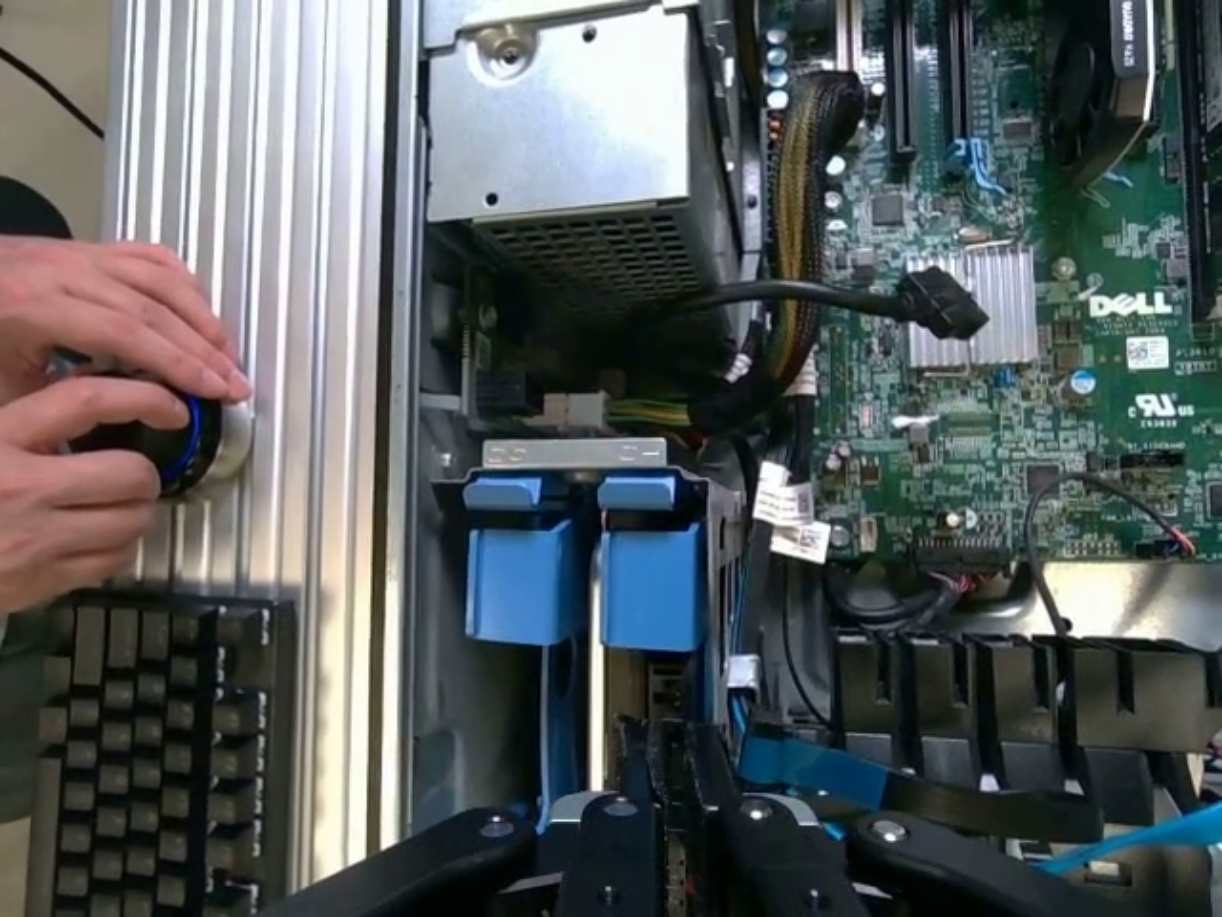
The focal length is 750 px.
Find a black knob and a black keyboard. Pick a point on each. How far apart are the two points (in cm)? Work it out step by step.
Black knob: at (184, 453), depth ≈ 35.6 cm
Black keyboard: at (163, 778), depth ≈ 34.0 cm
Difference in the image plane ≈ 14.9 cm
Depth difference = 35.6 − 34.0 = 1.6 cm
Straight-line distance = √(difference in the image plane² + depth difference²) = √(14.9² + 1.6²) = 15.0 cm
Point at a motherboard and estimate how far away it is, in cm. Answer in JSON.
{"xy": [1093, 373], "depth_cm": 27.4}
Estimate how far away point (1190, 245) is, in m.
0.269
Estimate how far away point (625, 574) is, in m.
0.170
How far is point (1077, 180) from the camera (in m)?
0.254
